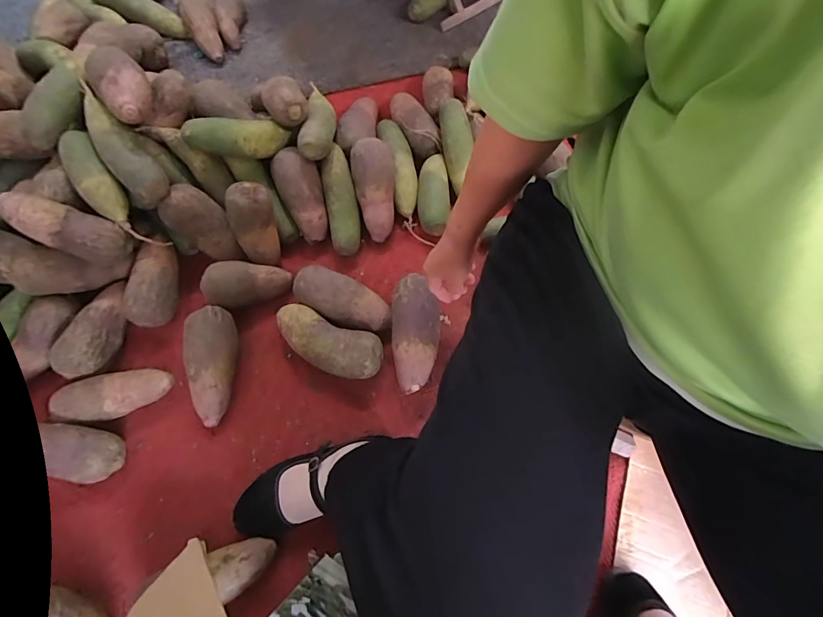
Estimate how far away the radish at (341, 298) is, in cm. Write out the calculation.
Edge pixels: (295, 276), (390, 324)
True size ≈ 17.7 cm
Apparent size = sqrt((390 - 295)^2 + (324 - 276)^2) = 106 px
Focal length ≈ 400 px
Depth = focal length * true size / apparent size = 400 * 17.7 / 106 = 66.8 cm
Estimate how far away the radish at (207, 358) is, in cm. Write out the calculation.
Edge pixels: (210, 304), (210, 428)
True size ≈ 19.0 cm
Apparent size = 428 - 304 = 124 px
Depth = focal length * true size / apparent size = 400 * 19.0 / 124 = 61.3 cm
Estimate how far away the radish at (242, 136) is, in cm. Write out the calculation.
Edge pixels: (181, 135), (289, 140)
True size ≈ 18.1 cm
Apparent size = sqrt((289 - 181)^2 + (140 - 135)^2) = 108 px
Depth = focal length * true size / apparent size = 400 * 18.1 / 108 = 67.0 cm
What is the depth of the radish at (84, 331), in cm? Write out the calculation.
Edge pixels: (124, 283), (55, 372)
True size ≈ 17.6 cm
Apparent size = sqrt((124 - 55)^2 + (372 - 283)^2) = 113 px
Depth = focal length * true size / apparent size = 400 * 17.6 / 113 = 62.3 cm
